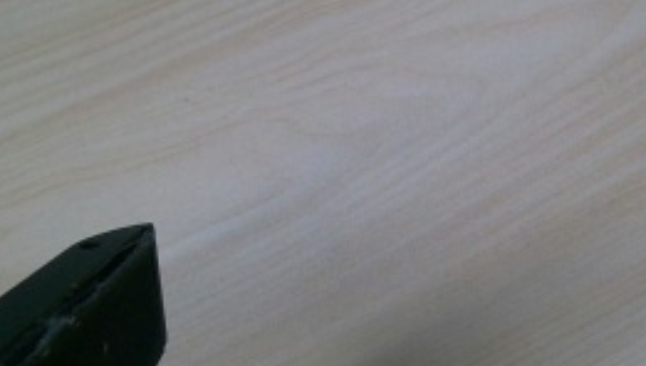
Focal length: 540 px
Query: is the point at x=404, y=92 closer than 8cm to the camera
A) No B) Yes
Result: A
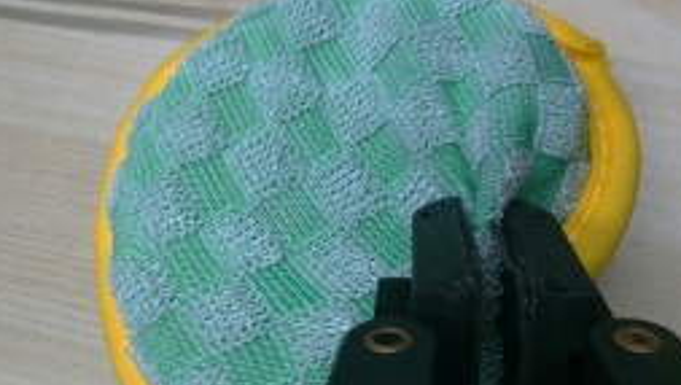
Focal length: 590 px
Query: is the point at x=82, y=125 closer than 7.1cm to the camera
A) No B) Yes
Result: A
